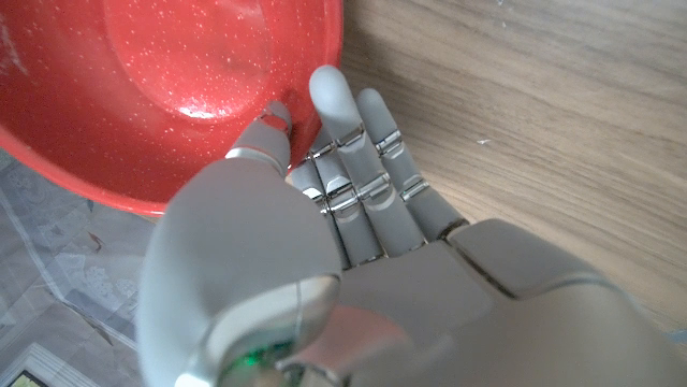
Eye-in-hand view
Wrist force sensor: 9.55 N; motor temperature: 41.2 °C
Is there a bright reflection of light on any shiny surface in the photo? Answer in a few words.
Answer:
Yes, inside the bowl.
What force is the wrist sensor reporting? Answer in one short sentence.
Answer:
The wrist force sensor reports 9.55 N.
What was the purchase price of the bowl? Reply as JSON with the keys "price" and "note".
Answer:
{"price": null, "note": "The photo can't show what the bowl cost."}
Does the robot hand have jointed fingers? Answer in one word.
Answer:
Yes
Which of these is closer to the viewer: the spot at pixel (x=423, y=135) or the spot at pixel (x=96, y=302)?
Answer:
The spot at pixel (x=423, y=135) is closer to the camera.
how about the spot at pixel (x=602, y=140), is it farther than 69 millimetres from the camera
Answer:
yep
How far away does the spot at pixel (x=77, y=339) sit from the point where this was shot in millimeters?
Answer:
It's about 435 millimetres away.
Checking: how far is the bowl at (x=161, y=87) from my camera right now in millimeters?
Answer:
162 millimetres from the camera.
